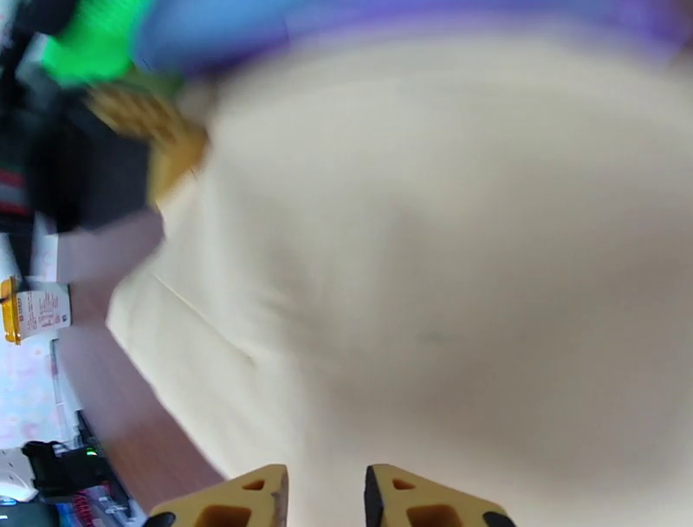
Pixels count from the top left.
Q1. how much behind the point at (549, 325) is the point at (229, 60)
Use inches.
A1. 2.4

Q2. Quick one: depth of the purple T-shirt at (520, 12)? Use inches.
A2. 3.3

Q3. Say how far the point at (219, 79) is from the purple T-shirt at (520, 12). Use inches.
A3. 6.3

